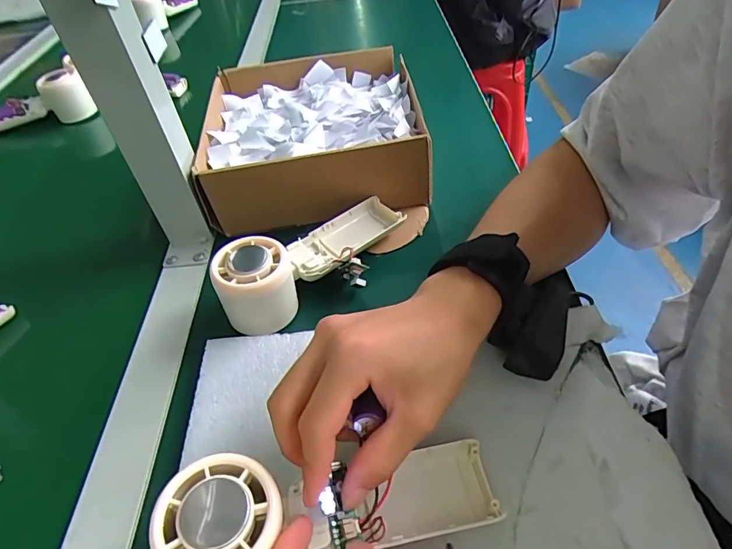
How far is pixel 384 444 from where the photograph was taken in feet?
0.74

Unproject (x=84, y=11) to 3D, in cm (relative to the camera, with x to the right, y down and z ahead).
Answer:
(-17.3, -16.2, 28.6)

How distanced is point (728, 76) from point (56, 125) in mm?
751

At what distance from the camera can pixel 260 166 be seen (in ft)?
1.25

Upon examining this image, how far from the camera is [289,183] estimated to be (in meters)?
0.40

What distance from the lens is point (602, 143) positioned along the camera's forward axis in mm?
321

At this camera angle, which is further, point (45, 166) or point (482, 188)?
point (45, 166)

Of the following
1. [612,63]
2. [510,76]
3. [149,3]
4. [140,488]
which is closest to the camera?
[140,488]

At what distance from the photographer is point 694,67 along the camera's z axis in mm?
257

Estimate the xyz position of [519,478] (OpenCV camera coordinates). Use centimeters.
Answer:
(8.5, 11.4, 25.9)

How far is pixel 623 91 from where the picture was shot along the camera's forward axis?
29.4 cm

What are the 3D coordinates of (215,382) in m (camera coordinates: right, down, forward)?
(-0.102, 0.073, 0.315)

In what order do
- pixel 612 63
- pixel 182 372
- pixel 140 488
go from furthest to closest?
1. pixel 612 63
2. pixel 182 372
3. pixel 140 488

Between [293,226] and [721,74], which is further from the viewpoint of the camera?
[293,226]

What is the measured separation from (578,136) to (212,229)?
0.32 meters

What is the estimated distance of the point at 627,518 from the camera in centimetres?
23.8

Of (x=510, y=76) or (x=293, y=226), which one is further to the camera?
(x=510, y=76)

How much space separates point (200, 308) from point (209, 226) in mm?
85

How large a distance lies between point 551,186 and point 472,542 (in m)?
0.24

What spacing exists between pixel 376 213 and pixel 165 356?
20.6 cm

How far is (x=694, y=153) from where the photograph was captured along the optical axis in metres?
0.27

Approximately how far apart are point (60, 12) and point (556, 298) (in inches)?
14.23

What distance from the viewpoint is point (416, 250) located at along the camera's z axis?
1.326ft
